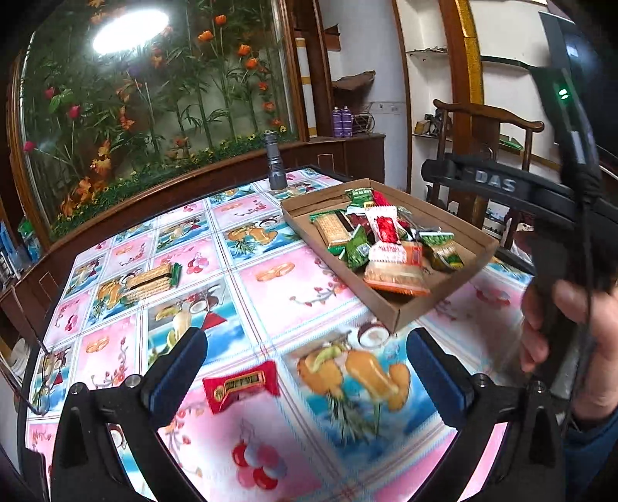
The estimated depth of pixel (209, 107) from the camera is 43.1 inches.
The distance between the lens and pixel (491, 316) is 7.8 inches.
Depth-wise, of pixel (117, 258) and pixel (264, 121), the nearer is pixel (117, 258).
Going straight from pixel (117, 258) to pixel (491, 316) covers 26.8 inches.
